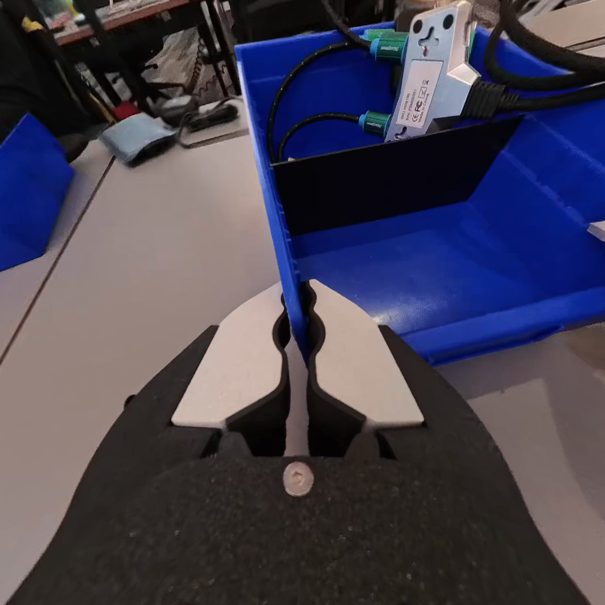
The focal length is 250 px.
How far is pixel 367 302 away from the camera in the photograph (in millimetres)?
208

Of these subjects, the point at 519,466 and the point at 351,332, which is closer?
the point at 351,332

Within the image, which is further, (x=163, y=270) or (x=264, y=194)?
(x=163, y=270)

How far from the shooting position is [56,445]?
0.216m

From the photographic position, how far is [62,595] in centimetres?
3.7

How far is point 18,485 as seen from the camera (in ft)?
0.673

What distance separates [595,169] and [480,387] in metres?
0.156

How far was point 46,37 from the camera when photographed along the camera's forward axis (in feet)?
2.432

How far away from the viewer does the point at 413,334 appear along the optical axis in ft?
0.443

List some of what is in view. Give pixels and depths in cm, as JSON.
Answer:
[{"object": "silver HDMI switch", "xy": [432, 69], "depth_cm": 19.3}, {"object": "blue bin", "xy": [426, 262], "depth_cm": 22.4}, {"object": "black divider", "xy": [386, 184], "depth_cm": 21.5}, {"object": "grey table", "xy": [163, 244], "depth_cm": 33.0}, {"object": "grey-blue pouch", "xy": [137, 137], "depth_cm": 48.5}]

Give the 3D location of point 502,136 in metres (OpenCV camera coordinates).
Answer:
(0.158, -0.131, 0.201)

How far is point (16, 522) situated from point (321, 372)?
288 millimetres

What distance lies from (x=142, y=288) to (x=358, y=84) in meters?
0.323

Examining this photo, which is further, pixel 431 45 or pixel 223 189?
pixel 223 189

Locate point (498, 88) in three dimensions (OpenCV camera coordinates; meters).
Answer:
(0.135, -0.147, 0.175)

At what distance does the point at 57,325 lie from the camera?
0.951ft

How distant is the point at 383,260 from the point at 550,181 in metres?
0.126

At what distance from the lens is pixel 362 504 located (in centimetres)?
4.5
